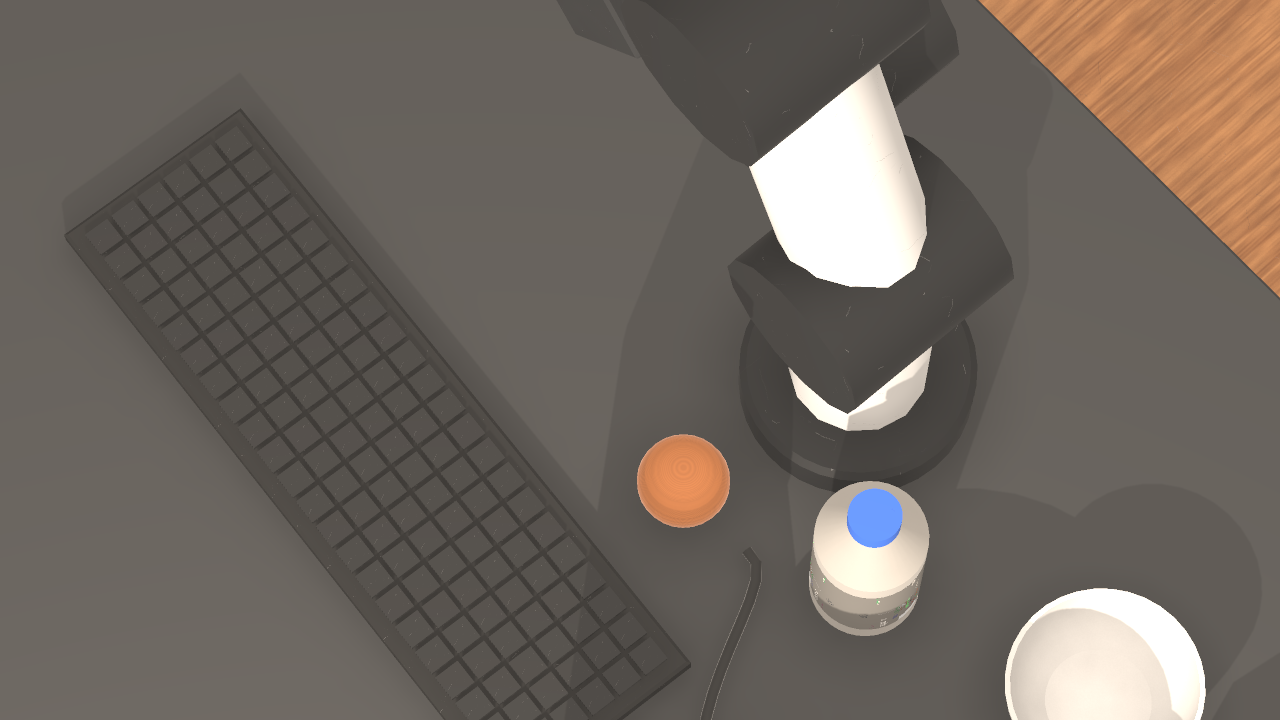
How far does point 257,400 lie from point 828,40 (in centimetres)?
52.8

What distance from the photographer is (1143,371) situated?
2.393 m

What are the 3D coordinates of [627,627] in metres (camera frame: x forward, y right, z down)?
(2.330, -0.007, 0.153)

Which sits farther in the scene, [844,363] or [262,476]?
[262,476]

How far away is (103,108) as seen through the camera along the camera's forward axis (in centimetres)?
245.1

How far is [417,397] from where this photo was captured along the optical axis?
237.7 centimetres

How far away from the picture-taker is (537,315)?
2.407m

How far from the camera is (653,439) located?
2.382 m

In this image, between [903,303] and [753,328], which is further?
[753,328]

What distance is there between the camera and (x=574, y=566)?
2.343 metres

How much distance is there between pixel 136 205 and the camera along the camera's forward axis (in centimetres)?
241.3

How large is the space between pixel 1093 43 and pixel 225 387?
1.051 m

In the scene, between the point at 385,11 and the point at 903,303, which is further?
the point at 385,11

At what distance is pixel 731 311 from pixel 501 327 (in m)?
0.136

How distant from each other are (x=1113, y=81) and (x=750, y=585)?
96.1cm

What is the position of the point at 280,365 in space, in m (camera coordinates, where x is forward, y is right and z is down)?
(2.381, -0.210, 0.003)

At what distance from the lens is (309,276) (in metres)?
2.398
